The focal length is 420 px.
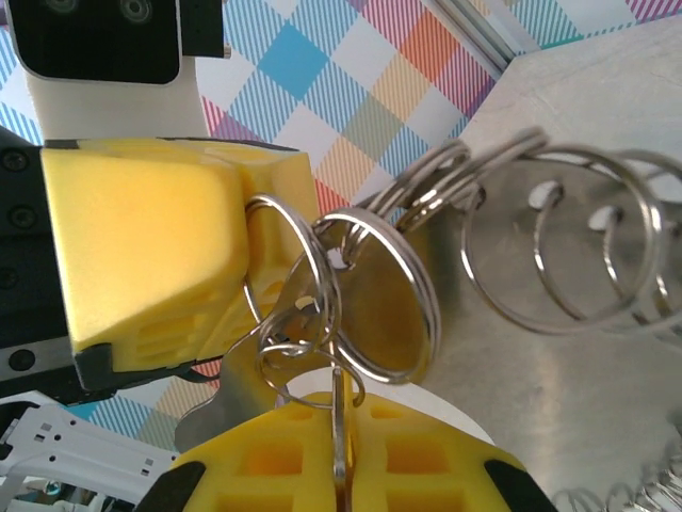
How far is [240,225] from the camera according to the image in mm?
59

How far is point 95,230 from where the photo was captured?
65 millimetres

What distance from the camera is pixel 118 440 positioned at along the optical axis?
448 mm

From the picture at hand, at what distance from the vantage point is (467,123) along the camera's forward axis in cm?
80.0

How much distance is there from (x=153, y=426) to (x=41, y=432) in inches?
15.94

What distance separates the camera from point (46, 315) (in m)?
0.113

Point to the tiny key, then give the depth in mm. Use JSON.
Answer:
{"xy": [338, 427], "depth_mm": 72}

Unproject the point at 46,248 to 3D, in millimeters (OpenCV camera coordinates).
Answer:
(-78, -3, 112)

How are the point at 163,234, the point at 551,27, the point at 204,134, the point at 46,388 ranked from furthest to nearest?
the point at 551,27 > the point at 204,134 > the point at 46,388 > the point at 163,234

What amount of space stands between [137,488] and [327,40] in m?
0.677

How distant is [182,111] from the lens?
13.4 cm

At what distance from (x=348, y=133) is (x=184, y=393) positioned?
56.1 centimetres

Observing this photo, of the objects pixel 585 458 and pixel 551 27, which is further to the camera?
pixel 551 27

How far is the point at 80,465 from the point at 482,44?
2.783ft

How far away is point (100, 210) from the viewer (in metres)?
0.064

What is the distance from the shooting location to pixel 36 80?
0.369 feet

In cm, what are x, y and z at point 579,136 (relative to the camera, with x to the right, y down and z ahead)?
(28.9, -14.4, 49.3)

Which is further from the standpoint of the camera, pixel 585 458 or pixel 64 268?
pixel 585 458
